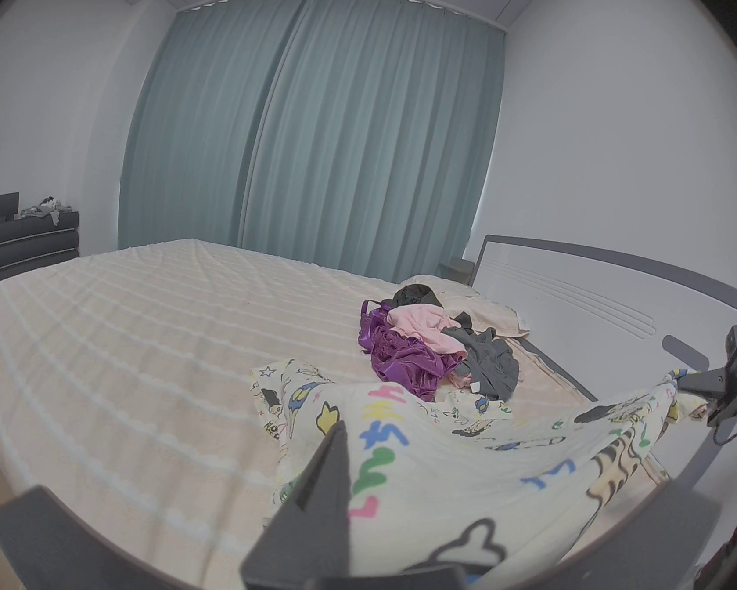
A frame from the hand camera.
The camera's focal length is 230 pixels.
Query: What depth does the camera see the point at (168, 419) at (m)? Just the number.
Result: 0.197
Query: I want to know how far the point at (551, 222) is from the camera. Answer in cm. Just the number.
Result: 85.1
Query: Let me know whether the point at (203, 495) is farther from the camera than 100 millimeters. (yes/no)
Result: Yes
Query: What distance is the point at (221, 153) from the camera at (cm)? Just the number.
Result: 140.0
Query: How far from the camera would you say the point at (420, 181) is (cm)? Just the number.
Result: 157.6
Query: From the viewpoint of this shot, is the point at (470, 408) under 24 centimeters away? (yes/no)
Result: No
